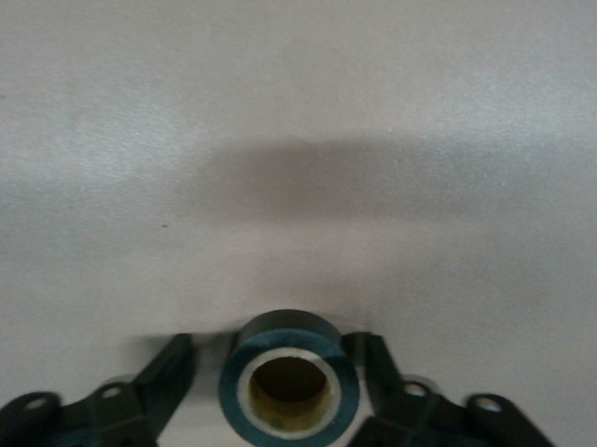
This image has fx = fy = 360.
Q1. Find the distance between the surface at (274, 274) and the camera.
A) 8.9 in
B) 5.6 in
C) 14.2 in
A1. B) 5.6 in

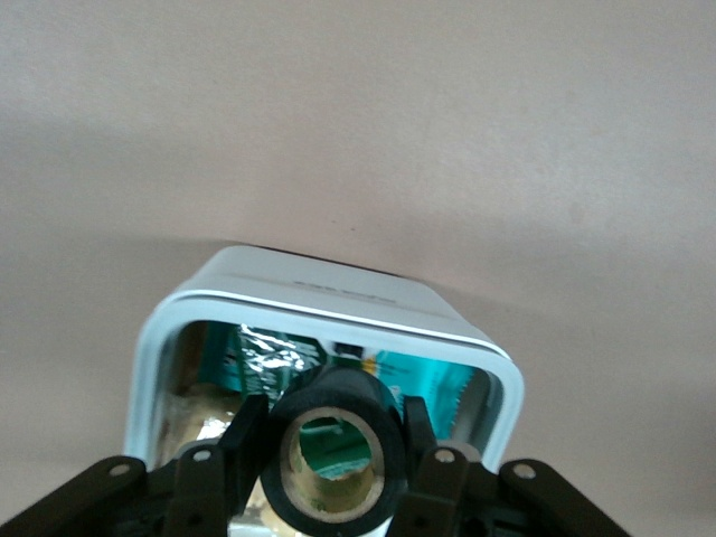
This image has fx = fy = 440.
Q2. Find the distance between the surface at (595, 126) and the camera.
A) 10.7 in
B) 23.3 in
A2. A) 10.7 in

